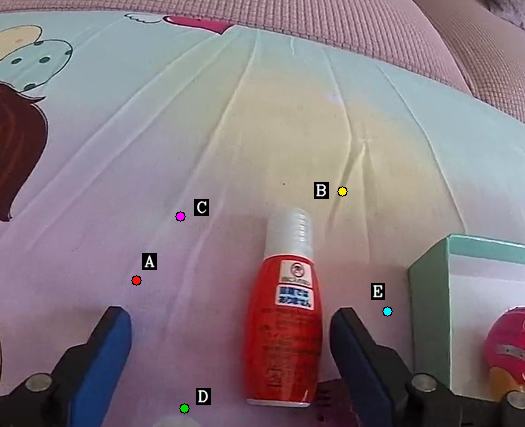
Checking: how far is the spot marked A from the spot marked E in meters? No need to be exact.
~0.10 m
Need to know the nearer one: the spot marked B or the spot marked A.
The spot marked A
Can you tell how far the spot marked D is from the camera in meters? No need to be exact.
~0.11 m
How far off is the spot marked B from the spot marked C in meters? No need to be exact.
~0.08 m
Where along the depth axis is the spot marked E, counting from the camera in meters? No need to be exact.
~0.14 m
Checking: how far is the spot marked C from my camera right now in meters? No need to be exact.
~0.14 m
